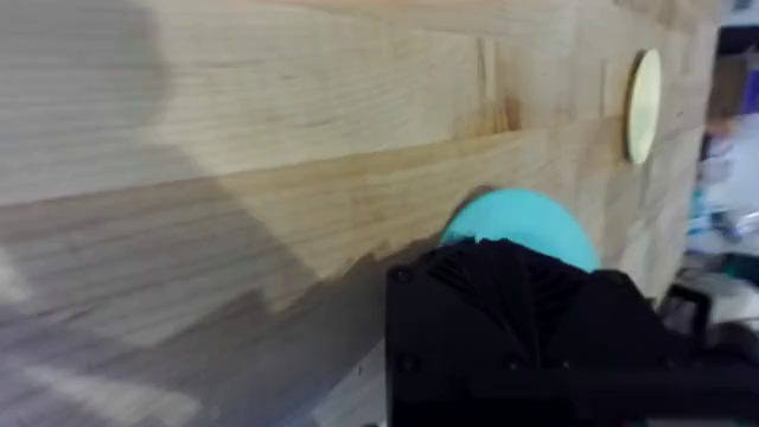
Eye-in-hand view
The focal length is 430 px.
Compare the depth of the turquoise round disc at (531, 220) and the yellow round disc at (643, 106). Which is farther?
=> The yellow round disc
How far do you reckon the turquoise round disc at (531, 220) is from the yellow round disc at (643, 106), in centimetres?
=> 34.4 cm
